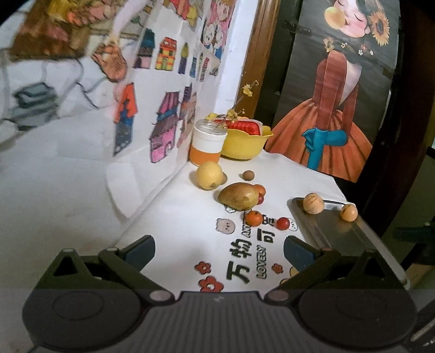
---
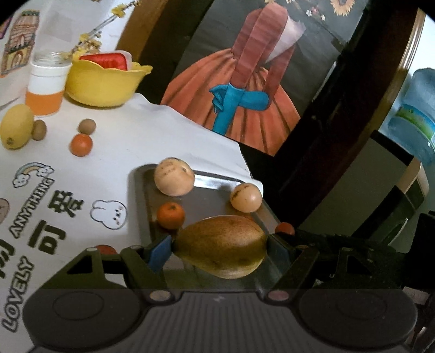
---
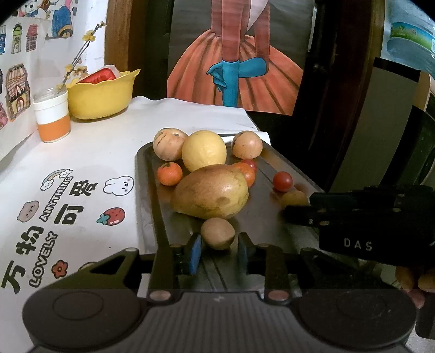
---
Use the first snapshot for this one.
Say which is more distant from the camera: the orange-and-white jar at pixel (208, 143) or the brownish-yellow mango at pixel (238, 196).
the orange-and-white jar
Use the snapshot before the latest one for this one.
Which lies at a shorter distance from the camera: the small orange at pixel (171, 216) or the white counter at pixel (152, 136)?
The small orange is closer.
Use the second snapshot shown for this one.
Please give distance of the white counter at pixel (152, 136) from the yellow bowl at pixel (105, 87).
It's about 14.0 cm.
